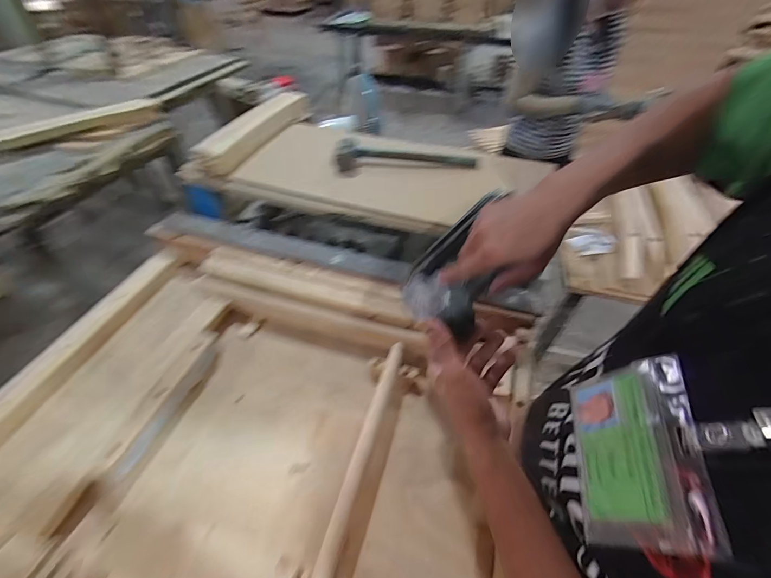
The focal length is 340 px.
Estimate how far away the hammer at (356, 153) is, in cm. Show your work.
Edges: (335, 164), (476, 158)
Actual size parallel to the image plane ≈ 32.6 cm
Size in pixels = √((476 - 335)² + (164 - 158)²) = 141 px
Distance = focal length · actual size / size in pixels = 340 · 32.6 / 141 = 78.6 cm
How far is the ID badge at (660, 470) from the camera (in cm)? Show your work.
Edges: (657, 357), (715, 560)
Actual size parallel to the image plane ≈ 13.1 cm
Size in pixels = √((715 - 657)² + (560 - 357)²) = 211 px
Distance = focal length · actual size / size in pixels = 340 · 13.1 / 211 = 21.1 cm
